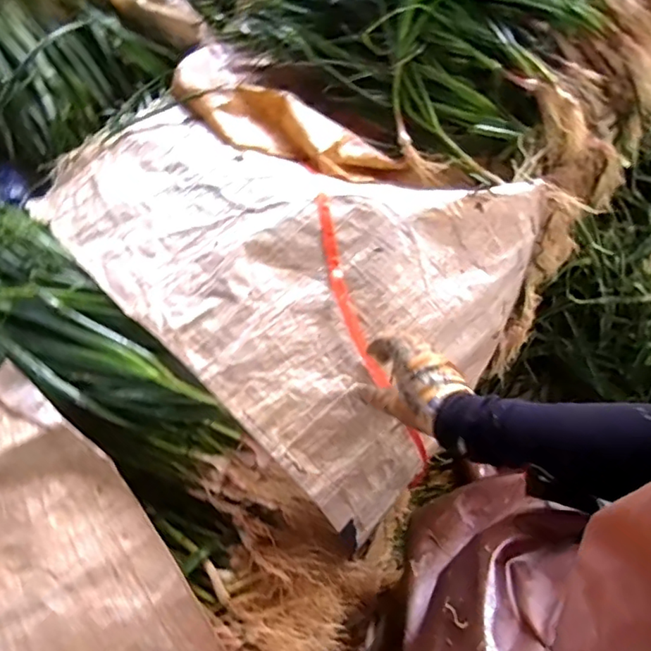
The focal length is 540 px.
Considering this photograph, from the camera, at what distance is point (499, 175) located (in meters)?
0.801

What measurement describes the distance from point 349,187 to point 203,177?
20.1 cm

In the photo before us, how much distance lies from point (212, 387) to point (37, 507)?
0.233 m

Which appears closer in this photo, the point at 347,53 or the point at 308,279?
the point at 308,279

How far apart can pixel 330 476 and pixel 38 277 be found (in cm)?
45.4

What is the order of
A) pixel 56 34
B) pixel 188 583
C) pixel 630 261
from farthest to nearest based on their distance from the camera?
pixel 630 261
pixel 56 34
pixel 188 583

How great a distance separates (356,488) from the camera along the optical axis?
0.606m

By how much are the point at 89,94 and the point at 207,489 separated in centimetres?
79.8

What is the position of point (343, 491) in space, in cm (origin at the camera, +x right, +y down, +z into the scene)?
(2.0, 18.4, 59.6)

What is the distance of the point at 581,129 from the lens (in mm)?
829

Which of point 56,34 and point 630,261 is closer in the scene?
point 56,34

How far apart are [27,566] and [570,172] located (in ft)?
2.986

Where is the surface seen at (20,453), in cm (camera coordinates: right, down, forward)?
(-34.4, 14.4, 60.6)

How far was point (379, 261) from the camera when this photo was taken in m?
0.672

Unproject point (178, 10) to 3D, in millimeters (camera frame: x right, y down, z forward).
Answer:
(-308, -660, 1127)

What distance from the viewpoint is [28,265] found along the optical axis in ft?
2.398

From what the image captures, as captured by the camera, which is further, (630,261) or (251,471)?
(630,261)

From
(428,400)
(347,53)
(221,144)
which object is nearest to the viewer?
(428,400)

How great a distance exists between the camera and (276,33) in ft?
2.995

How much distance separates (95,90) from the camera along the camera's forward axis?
3.352 feet

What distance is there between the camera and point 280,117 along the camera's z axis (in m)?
0.812

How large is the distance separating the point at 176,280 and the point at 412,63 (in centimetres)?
52.4

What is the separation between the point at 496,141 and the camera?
0.813 meters
